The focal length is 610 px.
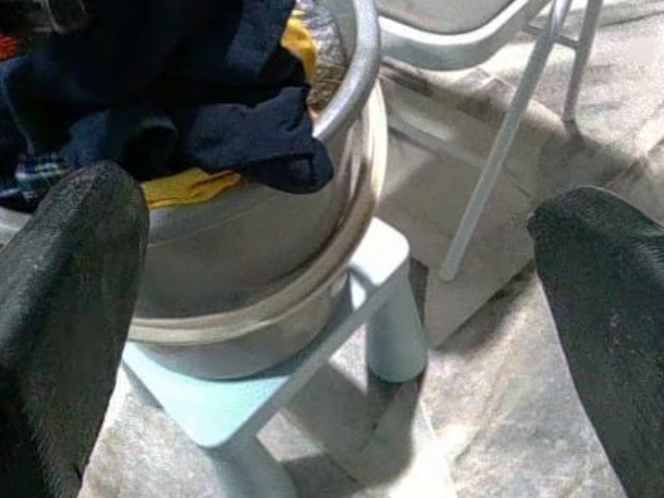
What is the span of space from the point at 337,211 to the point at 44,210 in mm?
371

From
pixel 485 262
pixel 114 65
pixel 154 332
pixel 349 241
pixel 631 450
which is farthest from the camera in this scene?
pixel 485 262

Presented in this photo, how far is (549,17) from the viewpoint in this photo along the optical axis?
71.4 centimetres

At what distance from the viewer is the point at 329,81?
0.400 meters

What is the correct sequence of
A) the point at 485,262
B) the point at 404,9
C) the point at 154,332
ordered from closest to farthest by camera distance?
the point at 154,332 → the point at 404,9 → the point at 485,262

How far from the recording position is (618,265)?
8.0 centimetres

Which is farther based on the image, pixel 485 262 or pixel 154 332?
pixel 485 262

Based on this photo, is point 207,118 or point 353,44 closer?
point 207,118

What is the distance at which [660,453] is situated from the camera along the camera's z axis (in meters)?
0.074

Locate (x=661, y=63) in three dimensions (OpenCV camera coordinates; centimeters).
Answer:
(61.1, -34.5, 113.9)

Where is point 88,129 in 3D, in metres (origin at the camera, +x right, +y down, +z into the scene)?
(-0.120, -0.059, 0.288)

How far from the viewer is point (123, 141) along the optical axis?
286 mm

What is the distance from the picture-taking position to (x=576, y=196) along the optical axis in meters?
0.098

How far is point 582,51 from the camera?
936 millimetres

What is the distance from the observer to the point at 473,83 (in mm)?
1150

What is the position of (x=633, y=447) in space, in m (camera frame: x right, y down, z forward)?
(0.037, 0.025, 0.080)

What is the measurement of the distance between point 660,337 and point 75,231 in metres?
0.070

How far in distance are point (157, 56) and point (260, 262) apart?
15.2 cm

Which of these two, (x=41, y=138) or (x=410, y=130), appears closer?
(x=41, y=138)

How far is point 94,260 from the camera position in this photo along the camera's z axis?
0.250 ft

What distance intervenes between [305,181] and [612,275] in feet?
0.786

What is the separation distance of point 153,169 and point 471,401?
65.4cm
